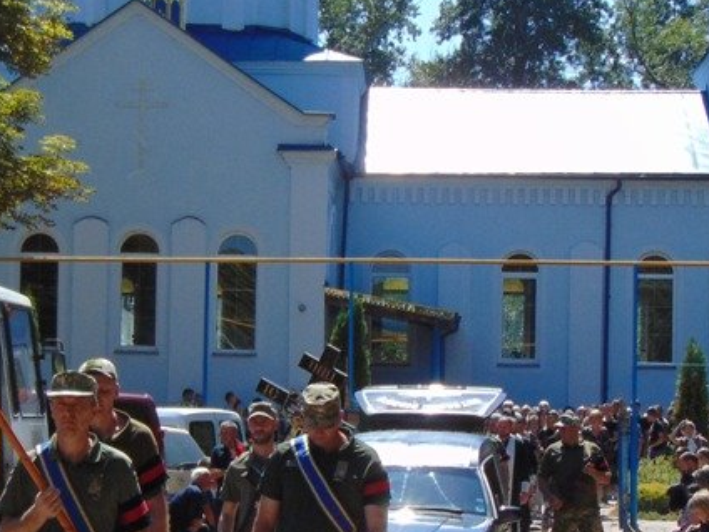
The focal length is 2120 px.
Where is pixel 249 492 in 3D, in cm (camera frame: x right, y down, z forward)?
(-61, 133, 1243)

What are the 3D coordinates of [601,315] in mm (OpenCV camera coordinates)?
(6158, 1248, 53699)

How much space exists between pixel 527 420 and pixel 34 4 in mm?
10181

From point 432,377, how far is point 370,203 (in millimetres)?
5259

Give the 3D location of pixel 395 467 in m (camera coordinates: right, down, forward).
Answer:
(0.38, 1.84, 19.42)

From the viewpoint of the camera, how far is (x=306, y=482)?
32.1 ft

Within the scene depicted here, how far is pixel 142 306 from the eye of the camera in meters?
50.3

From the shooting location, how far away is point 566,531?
67.4 ft

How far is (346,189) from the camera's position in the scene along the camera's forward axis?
182 feet

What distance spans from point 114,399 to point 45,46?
22521mm

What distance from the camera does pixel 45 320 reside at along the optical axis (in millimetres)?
49711

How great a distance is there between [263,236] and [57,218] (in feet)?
16.7

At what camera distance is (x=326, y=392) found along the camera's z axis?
32.2ft

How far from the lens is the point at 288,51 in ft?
190

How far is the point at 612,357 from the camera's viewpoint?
175 ft

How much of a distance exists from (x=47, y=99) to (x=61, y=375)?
145ft

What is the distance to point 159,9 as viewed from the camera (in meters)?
54.9

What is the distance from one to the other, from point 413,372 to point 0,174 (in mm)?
22470
